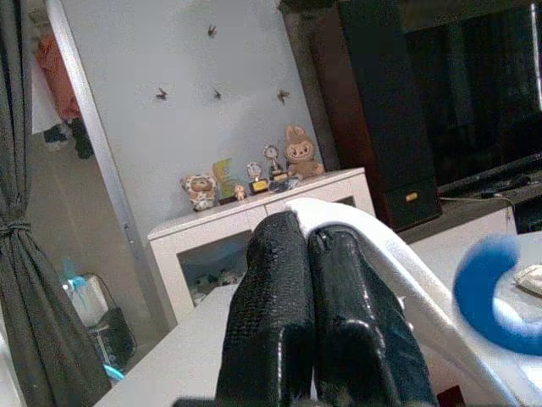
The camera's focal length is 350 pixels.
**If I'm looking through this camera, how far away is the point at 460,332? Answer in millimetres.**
The depth is 85 mm.

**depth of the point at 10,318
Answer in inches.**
I'd say 43.1 in.

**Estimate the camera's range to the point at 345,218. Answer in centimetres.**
That's 9.1 cm.

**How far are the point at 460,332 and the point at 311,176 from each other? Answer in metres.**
Somewhere around 1.326 m.

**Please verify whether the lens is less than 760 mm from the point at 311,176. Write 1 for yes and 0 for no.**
0

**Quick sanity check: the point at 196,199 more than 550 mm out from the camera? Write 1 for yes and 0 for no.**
1

